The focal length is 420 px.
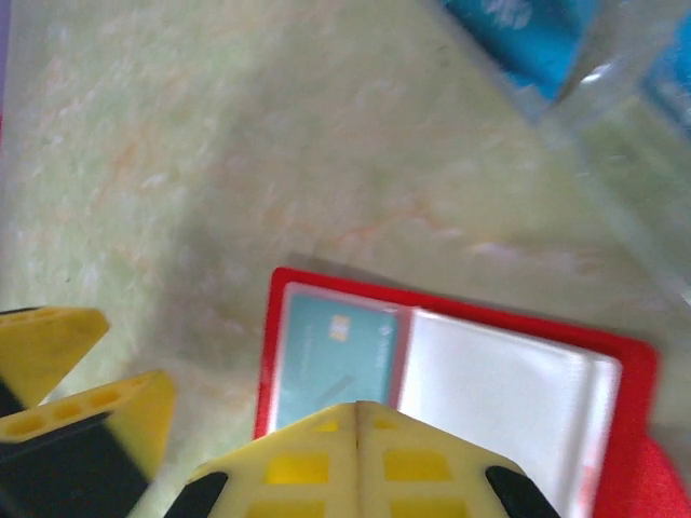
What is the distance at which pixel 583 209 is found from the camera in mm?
146

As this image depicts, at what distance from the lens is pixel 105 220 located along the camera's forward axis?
12.74 inches

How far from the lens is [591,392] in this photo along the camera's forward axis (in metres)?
0.138

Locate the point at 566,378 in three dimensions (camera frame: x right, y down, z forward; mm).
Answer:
(74, 40, 142)

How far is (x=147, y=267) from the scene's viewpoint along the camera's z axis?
0.955 feet

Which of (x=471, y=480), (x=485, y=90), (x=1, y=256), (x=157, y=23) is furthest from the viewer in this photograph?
(x=1, y=256)

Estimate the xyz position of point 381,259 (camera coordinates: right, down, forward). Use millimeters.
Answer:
(15, 0, 190)

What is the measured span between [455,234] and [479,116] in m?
0.048

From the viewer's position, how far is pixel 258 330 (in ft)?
0.759

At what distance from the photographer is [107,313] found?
0.320 metres

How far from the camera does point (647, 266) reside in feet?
0.445

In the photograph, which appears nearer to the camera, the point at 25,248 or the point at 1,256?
the point at 25,248

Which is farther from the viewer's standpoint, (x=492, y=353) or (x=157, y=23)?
(x=157, y=23)

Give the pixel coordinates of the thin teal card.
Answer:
(337, 362)

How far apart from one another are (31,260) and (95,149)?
0.148m

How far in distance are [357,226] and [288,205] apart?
0.045 meters

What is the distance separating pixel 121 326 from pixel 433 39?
11.06 inches

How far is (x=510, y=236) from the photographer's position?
0.160 m
